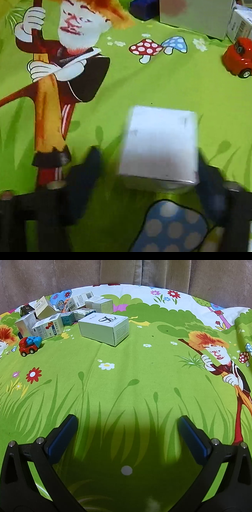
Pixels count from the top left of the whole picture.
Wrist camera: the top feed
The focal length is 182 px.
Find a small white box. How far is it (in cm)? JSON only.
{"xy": [160, 146], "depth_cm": 9.3}
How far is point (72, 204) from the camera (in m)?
0.07
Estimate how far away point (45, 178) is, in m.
0.11
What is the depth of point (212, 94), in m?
0.15
